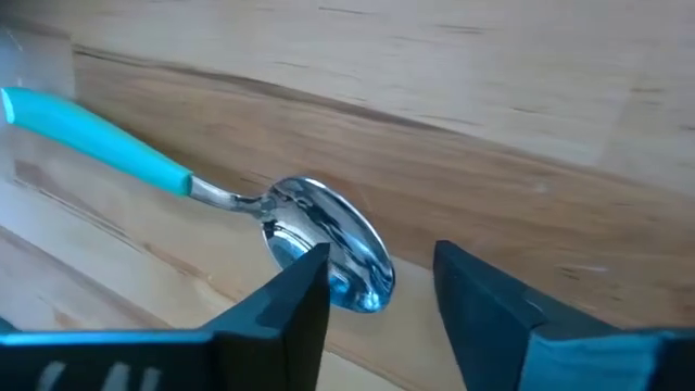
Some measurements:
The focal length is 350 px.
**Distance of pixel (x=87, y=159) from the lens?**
6.7 in

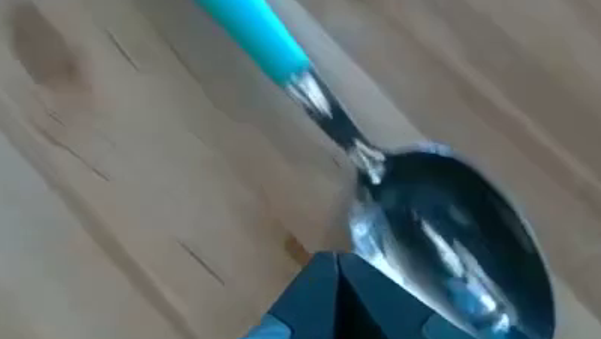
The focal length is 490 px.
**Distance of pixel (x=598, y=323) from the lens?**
4.8 in

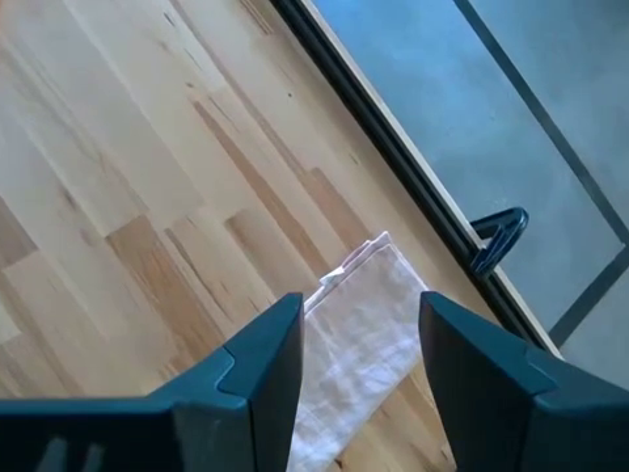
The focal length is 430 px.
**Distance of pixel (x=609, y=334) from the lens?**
63.6 in

